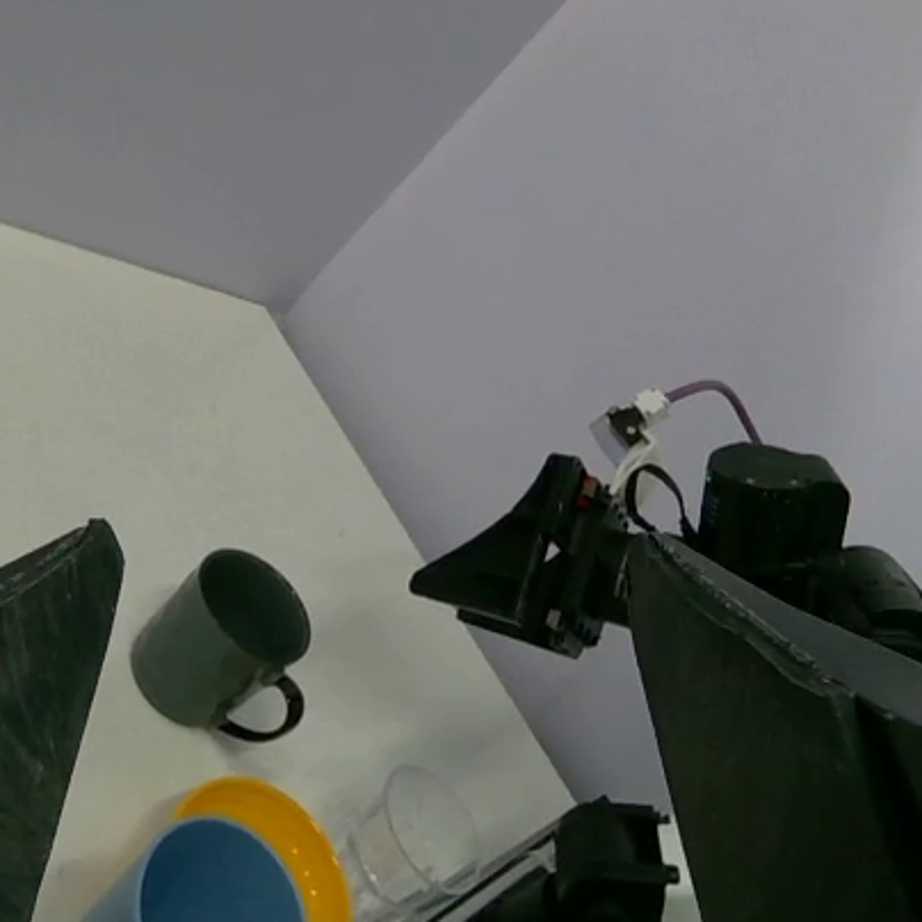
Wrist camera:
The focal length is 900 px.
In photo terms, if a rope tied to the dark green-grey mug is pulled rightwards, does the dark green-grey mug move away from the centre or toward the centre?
toward the centre
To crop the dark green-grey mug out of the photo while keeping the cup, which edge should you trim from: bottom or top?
top
